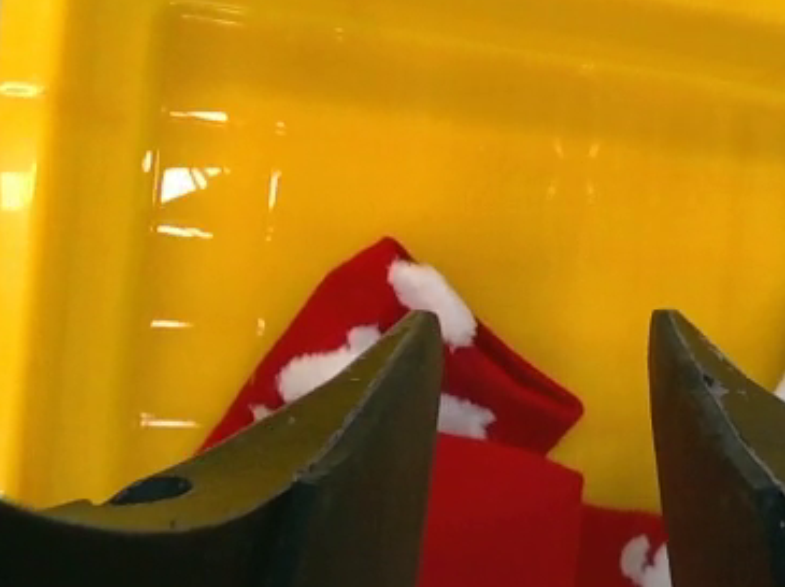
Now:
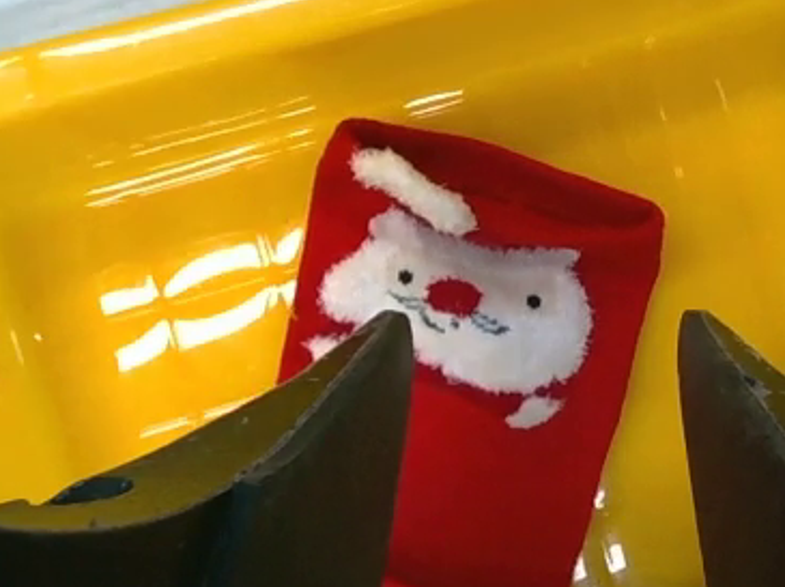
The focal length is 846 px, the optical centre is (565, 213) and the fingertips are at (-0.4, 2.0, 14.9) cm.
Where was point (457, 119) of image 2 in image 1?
[562, 84]
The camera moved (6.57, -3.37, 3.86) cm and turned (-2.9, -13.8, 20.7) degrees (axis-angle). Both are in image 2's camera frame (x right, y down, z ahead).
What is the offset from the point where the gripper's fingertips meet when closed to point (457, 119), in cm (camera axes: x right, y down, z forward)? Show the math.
Same point in image 1: (562, 84)
Lens distortion: small
With the camera's turn undone = (562, 84) rotated by (2.9, 13.8, -20.7) degrees = (710, 10)
Parallax in x = 710 - 457 = 253 px
Pixels from centre = 710 - 565 = 145 px
Depth = (focal length * move right - pixels from centre * move ahead) / parallax = (846 * 6.57 - 145 * 3.86) / 253 = (5558.22 - 559.7) / 253 = 4998.52 / 253 = 19.8 cm
Right of the camera = (x - centre x) * depth / focal length = (457 - 565) * 19.8 / 846 = -2.5 cm
Down from the camera = (y - centre y) * depth / focal length = (119 - 213) * 19.8 / 846 = -2.2 cm
From the fingertips = (right, down, depth) - fingertips = (-2.5, -2.2, 19.8) - (-0.4, 2.0, 14.9) = (-2.1, -4.2, 4.9) cm
Would the fingertips close on that exact spot? no
